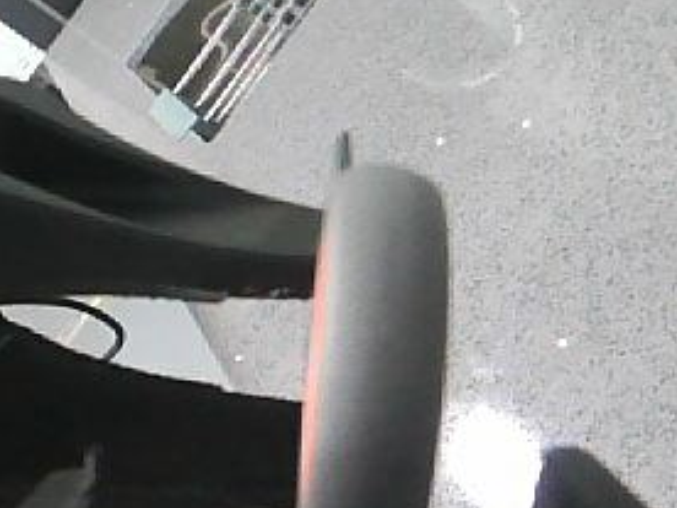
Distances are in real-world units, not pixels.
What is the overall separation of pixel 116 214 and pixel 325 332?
0.081 metres

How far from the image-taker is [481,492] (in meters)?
0.579

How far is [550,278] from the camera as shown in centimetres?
63.5

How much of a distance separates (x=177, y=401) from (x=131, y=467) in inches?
0.49

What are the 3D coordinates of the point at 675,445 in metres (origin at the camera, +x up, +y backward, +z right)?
(-0.079, -0.501, 0.139)

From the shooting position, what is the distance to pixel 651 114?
0.648 metres

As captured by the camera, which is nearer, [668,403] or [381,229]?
[381,229]

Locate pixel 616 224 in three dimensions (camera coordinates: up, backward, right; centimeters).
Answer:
(1.5, -61.6, 14.2)

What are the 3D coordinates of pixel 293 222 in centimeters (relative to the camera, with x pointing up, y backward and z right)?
(0.5, -18.8, -0.7)

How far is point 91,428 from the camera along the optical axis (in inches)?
7.32

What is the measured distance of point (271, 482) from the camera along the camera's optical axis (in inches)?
7.44

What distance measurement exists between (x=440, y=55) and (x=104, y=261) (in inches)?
29.91

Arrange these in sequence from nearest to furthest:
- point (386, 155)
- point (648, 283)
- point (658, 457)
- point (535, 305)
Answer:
point (658, 457) < point (648, 283) < point (535, 305) < point (386, 155)

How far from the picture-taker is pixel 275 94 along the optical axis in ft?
3.843

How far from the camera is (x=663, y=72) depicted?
2.173ft

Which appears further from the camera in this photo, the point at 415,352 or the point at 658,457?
the point at 658,457

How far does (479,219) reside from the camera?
0.726 m

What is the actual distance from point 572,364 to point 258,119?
645 mm

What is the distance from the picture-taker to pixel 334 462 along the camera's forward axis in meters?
0.100

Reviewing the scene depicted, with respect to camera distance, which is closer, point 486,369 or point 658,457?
point 658,457

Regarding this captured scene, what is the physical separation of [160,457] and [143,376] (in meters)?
0.014

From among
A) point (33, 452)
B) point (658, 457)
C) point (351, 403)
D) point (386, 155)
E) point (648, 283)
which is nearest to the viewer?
point (351, 403)

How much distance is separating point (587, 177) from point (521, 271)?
0.063 m
